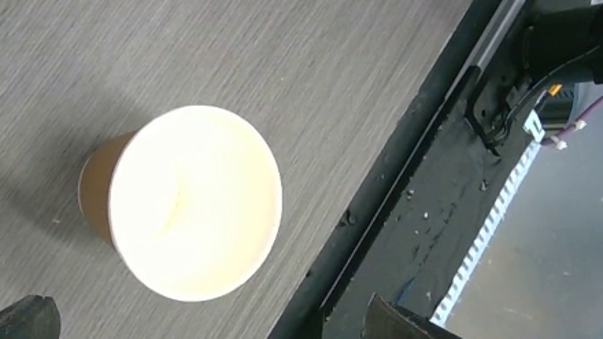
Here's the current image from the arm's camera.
**Question:** Is the cup located at (184,192) less than 320 millimetres away from the gripper tips or not?
**Answer:** Yes

